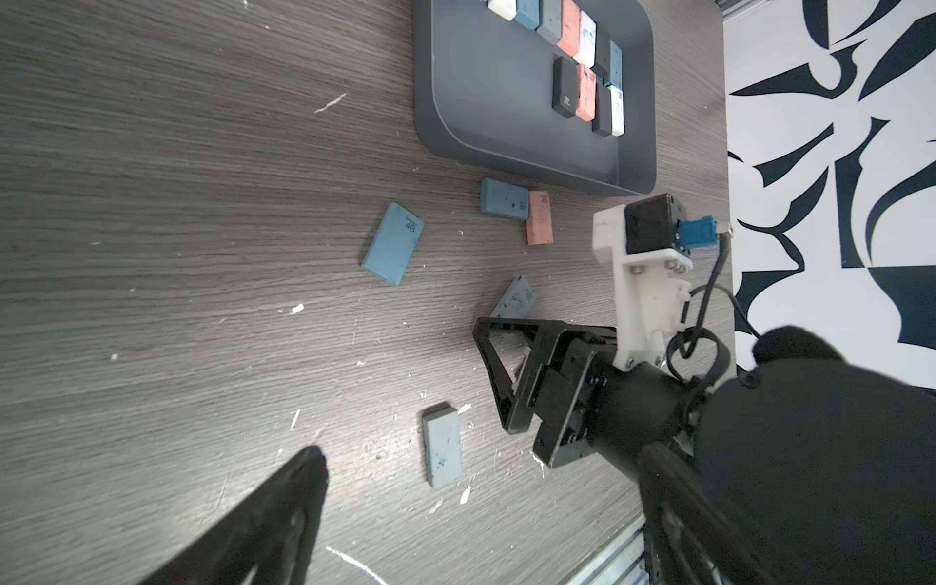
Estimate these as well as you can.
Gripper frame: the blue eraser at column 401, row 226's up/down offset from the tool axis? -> 22 mm up.
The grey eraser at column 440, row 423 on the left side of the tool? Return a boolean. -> True
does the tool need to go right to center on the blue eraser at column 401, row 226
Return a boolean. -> False
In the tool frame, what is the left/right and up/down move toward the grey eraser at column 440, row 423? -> 25 mm left; 97 mm down.
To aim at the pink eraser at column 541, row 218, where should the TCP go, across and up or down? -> 58 mm right; 4 mm up.
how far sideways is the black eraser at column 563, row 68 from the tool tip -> 82 mm right.
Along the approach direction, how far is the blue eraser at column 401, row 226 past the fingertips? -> 143 mm.
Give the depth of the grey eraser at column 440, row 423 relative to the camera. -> 227 mm.
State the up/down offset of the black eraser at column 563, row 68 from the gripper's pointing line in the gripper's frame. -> 117 mm up.
